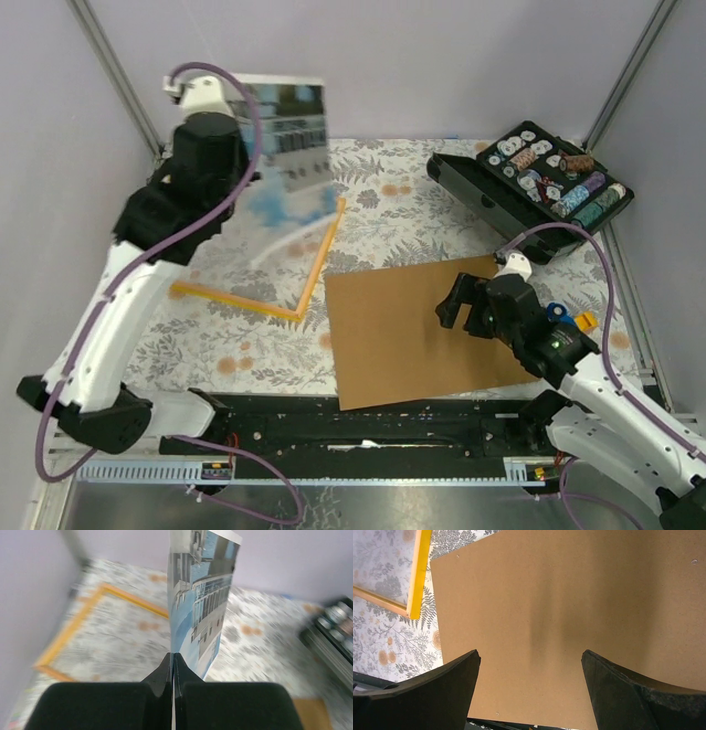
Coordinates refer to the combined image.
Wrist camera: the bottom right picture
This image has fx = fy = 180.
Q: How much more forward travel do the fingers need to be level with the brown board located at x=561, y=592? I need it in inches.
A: Approximately 5in.
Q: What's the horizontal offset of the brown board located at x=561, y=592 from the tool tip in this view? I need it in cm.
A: Right 4cm.
